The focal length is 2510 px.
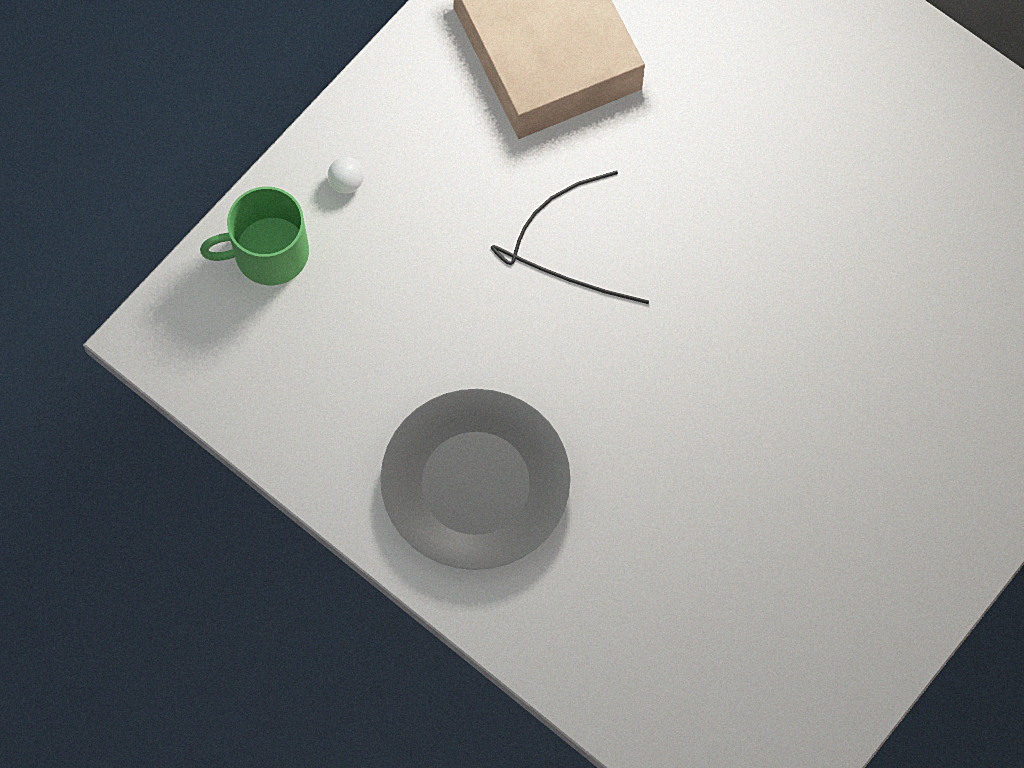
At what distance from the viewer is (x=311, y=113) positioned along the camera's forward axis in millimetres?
2988

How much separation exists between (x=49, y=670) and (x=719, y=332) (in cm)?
114.4

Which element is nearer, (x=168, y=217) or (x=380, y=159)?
(x=380, y=159)

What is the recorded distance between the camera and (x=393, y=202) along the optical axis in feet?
9.674

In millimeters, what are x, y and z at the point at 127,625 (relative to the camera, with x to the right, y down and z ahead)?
(-535, 336, 3489)

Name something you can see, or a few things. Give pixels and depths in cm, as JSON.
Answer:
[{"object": "ball", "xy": [345, 175], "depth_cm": 291.6}]

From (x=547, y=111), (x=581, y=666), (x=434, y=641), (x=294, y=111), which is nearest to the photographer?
(x=581, y=666)

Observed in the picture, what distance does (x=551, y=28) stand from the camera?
2953 mm

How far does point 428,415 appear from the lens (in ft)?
9.320

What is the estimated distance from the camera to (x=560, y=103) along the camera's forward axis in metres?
2.935

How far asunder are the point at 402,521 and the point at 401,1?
1.263 metres

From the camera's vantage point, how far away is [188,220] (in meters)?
3.698

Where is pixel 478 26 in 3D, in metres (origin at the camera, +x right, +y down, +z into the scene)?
(-0.039, -0.421, 2.954)

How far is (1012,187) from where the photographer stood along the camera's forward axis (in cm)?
295.8

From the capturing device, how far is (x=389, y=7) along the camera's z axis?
150.34 inches

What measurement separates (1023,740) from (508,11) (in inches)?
49.64

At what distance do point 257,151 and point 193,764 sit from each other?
0.922 meters

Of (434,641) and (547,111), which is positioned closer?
(547,111)
